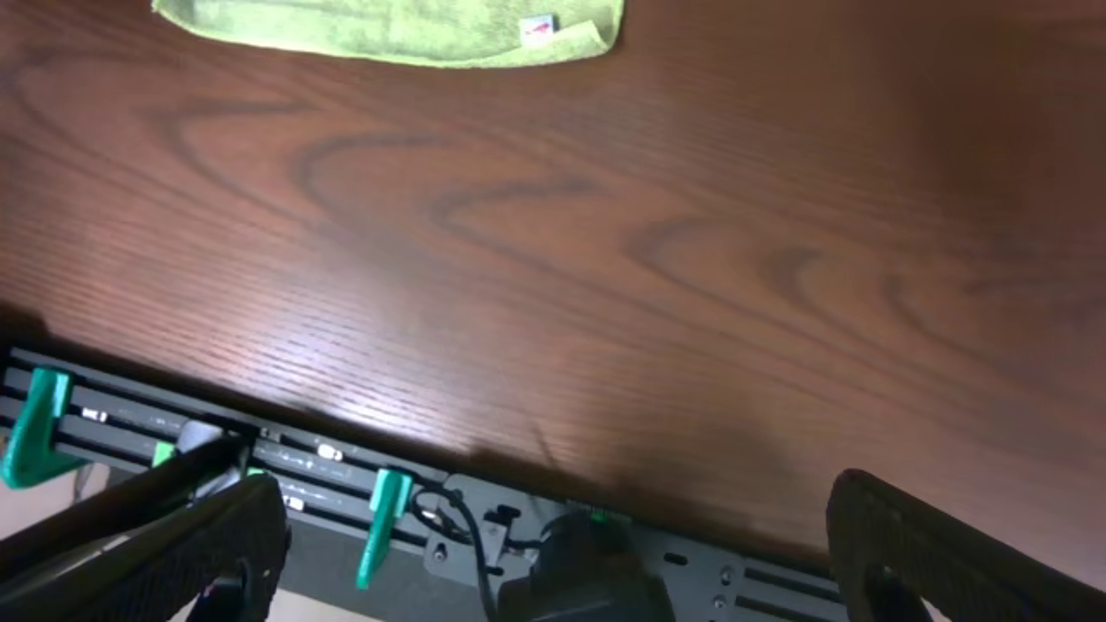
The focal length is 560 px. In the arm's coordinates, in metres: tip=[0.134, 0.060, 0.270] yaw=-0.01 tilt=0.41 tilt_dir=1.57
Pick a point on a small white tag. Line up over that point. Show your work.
Small white tag: pixel (543, 31)
Spot straight below the gripper: (550, 351)
Gap right in the picture ≈ -0.006 m
Gap up in the picture ≈ 0.208 m
Picture right, in the arm's axes = (cos(yaw), sin(yaw)) = (cos(-0.01), sin(-0.01)) = (1.000, -0.010)
Picture up, in the arm's axes = (-sin(yaw), cos(yaw)) = (0.010, 1.000)
Move = gap right × picture right + gap up × picture up = -0.006 × (1.000, -0.010) + 0.208 × (0.010, 1.000) = (-0.004, 0.208) m
New position = tip + move = (0.134, 0.060) + (-0.004, 0.208) = (0.130, 0.268) m
Length of the move = √((-0.004)² + 0.208²) = 0.208 m
Lined up to begin with (within 0.02 m)? 0.208 ≥ 0.02, so no
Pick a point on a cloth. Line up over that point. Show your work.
Cloth: pixel (436, 33)
Spot straight below the gripper: (550, 351)
Gap right in the picture ≈ -0.077 m
Gap up in the picture ≈ 0.209 m
Picture right, in the arm's axes = (cos(yaw), sin(yaw)) = (cos(-0.01), sin(-0.01)) = (1.000, -0.010)
Picture up, in the arm's axes = (-sin(yaw), cos(yaw)) = (0.010, 1.000)
Move = gap right × picture right + gap up × picture up = -0.077 × (1.000, -0.010) + 0.209 × (0.010, 1.000) = (-0.075, 0.210) m
New position = tip + move = (0.134, 0.060) + (-0.075, 0.210) = (0.059, 0.270) m
Length of the move = √((-0.075)² + 0.210²) = 0.223 m
Lined up to begin with (within 0.02 m)? 0.223 ≥ 0.02, so no
